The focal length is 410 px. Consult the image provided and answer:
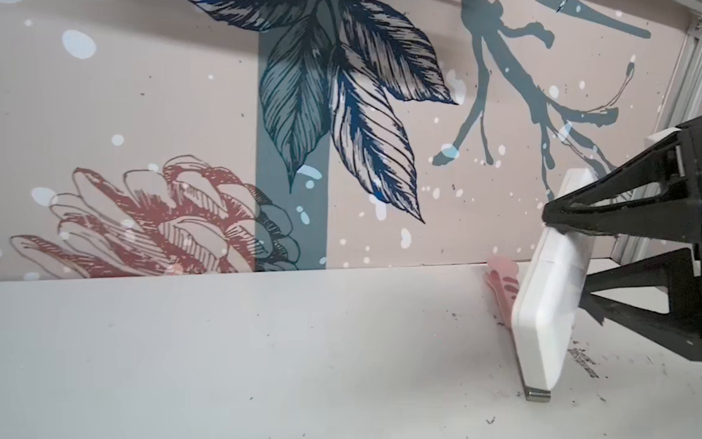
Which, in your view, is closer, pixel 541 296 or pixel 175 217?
pixel 541 296

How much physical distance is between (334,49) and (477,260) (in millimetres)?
357

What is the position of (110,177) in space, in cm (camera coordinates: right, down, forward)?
(-23.7, -3.9, 48.5)

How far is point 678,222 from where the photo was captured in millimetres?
148

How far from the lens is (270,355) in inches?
14.72

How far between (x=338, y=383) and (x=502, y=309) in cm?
22.2

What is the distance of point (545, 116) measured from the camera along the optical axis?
581mm

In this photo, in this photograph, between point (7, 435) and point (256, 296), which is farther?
point (256, 296)

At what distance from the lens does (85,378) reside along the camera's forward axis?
341 millimetres

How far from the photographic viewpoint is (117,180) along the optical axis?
487mm

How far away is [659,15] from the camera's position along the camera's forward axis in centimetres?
55.9

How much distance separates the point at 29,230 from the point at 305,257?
0.875ft

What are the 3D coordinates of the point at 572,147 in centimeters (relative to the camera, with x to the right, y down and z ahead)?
(36.2, -11.1, 60.9)

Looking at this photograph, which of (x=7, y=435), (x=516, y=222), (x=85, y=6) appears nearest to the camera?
(x=7, y=435)

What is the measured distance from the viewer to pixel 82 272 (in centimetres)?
50.3

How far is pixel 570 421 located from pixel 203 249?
0.433 meters

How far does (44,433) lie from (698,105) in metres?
0.869

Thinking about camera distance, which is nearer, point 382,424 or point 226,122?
point 382,424

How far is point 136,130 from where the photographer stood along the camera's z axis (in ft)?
1.569

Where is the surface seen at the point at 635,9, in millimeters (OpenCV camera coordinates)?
(427, -298, 549)

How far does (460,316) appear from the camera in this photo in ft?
1.482

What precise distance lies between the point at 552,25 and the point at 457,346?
1.434 ft

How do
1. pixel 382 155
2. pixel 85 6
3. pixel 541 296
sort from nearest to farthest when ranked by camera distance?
1. pixel 541 296
2. pixel 85 6
3. pixel 382 155
